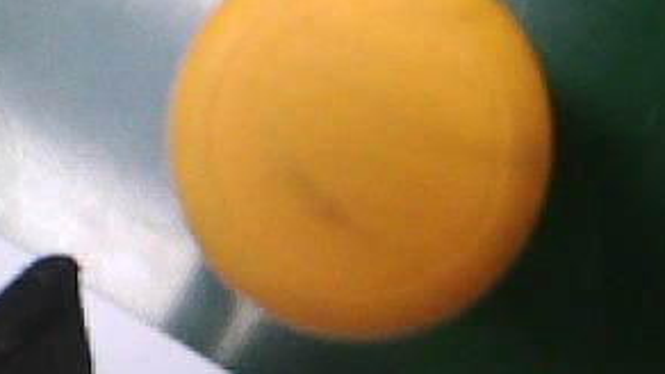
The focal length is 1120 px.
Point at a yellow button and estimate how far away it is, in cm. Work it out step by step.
Pixel: (365, 131)
Edges: (171, 140), (549, 140)
Size in the image = 549 - 171 = 378 px
Physical size ≈ 3.8 cm
Distance = focal length × physical size / size in the image = 1120 × 3.8 / 378 = 11.3 cm
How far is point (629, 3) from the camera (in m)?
0.181
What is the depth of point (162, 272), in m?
0.182
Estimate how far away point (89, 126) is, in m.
0.184
